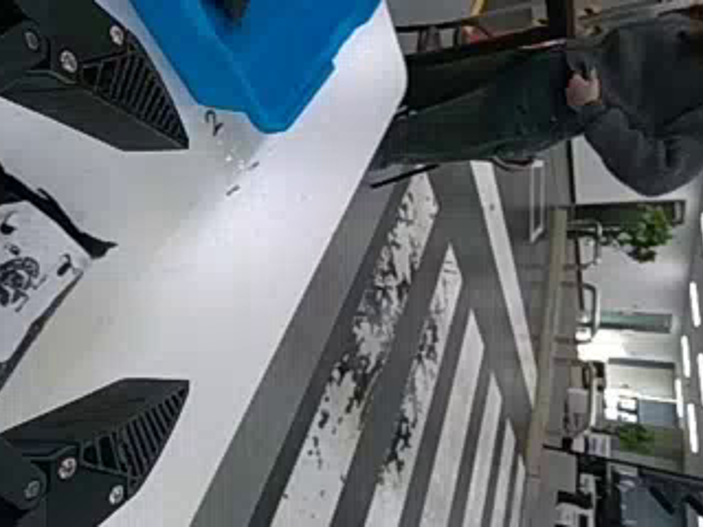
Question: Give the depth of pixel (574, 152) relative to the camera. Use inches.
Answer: 371.7 inches.

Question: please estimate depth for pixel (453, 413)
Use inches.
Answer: 130.2 inches.

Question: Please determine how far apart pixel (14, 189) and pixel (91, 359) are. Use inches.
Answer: 4.6 inches.

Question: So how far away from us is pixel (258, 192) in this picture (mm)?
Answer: 432 millimeters.

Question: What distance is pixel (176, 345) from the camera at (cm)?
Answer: 35.3 centimeters.

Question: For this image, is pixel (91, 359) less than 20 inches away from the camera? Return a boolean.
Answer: True

